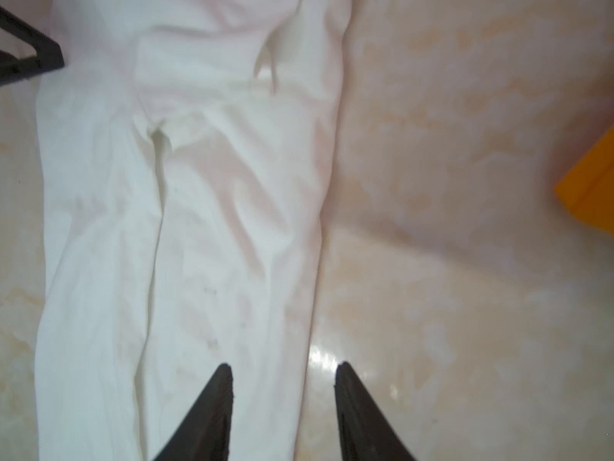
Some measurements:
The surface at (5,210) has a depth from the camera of 21.4 cm.
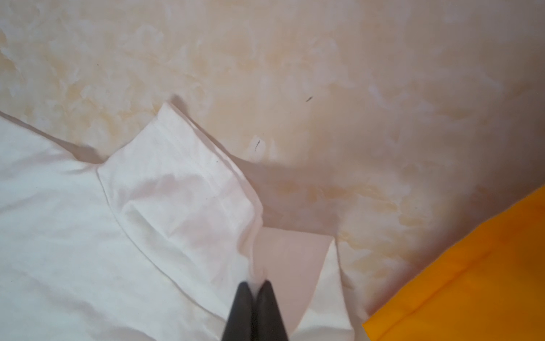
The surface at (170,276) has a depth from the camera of 19.2 cm.
